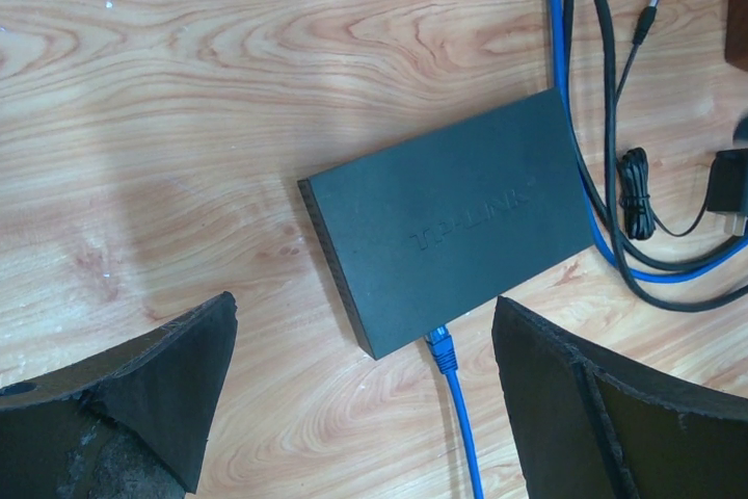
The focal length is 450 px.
The lateral shift required before the jaws line up with the plug located at column 745, row 166 is 0.281 m right.
The depth of the plug located at column 745, row 166 is 0.329 m.
